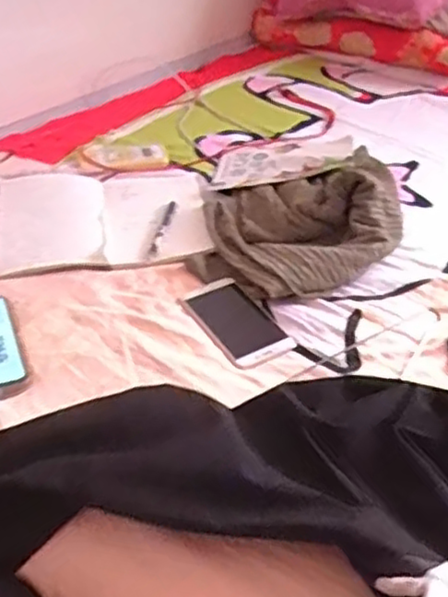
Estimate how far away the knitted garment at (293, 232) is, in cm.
90.7
